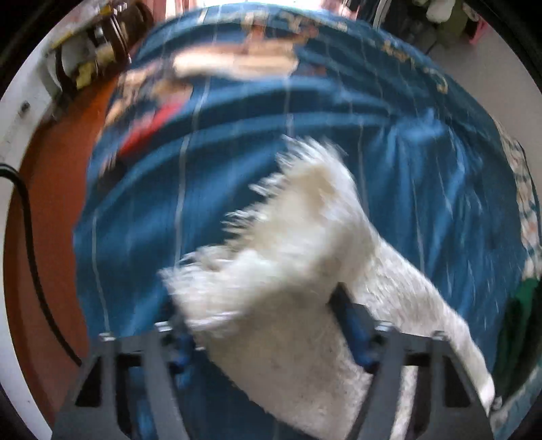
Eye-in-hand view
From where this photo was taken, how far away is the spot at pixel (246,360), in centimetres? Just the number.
9.1
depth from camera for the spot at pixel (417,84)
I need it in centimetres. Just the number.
23.1
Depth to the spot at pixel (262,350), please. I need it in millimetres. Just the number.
92
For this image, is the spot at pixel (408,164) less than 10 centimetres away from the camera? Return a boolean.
false
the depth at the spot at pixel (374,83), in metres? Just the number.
0.208
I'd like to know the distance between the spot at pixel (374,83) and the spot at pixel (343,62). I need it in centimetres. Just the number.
5.1
